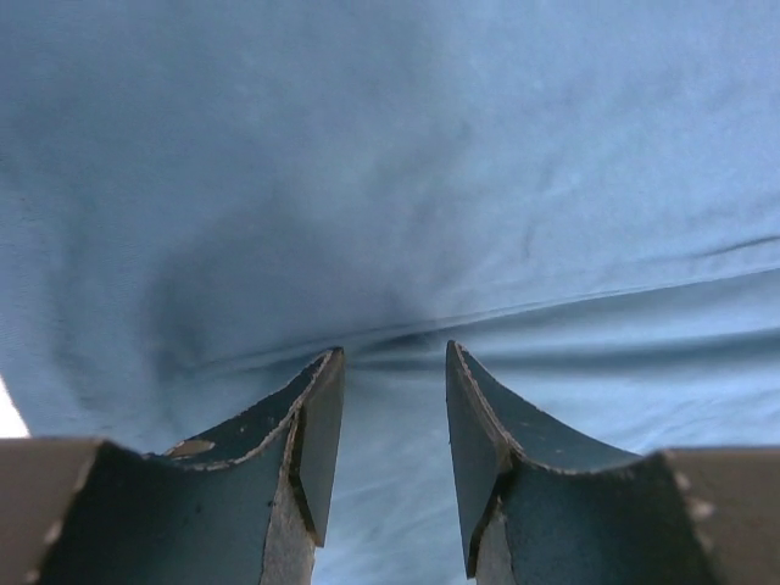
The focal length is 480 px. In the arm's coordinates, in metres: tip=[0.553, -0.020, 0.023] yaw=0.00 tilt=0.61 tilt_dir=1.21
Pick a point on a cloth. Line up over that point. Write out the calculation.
Cloth: pixel (248, 185)
Where the gripper would land: (387, 346)
Offset right in the picture ~ -0.039 m
Offset up in the picture ~ 0.052 m
Picture right, in the arm's axes = (cos(yaw), sin(yaw)) = (cos(0.00), sin(0.00)) = (1.000, 0.000)
Picture up, in the arm's axes = (-sin(yaw), cos(yaw)) = (0.000, 1.000)
Move = offset right * picture right + offset up * picture up = -0.039 * (1.000, 0.000) + 0.052 * (0.000, 1.000) = (-0.039, 0.052) m
Goal = tip + move = (0.553, -0.020) + (-0.039, 0.052) = (0.514, 0.032) m
Length of the move = sqrt((-0.039)**2 + 0.052**2) = 0.065 m
Lined up to begin with (within 0.02 m)? 0.065 >= 0.02, so no
